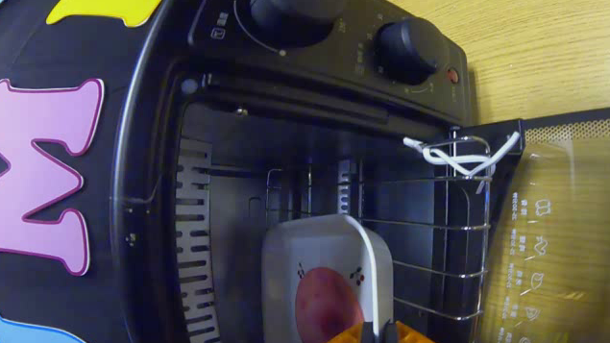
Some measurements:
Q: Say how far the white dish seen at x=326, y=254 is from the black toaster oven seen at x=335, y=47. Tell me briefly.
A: ~13.5 centimeters
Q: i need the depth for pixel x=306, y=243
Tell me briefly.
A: Estimated at 20.8 centimeters.
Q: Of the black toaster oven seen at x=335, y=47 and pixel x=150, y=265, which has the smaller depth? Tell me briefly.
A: Pixel x=150, y=265 is closer to the camera.
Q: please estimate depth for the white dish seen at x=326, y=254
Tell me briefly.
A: I'd say 18.8 centimeters.
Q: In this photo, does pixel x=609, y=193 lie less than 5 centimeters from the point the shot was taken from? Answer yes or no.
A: No
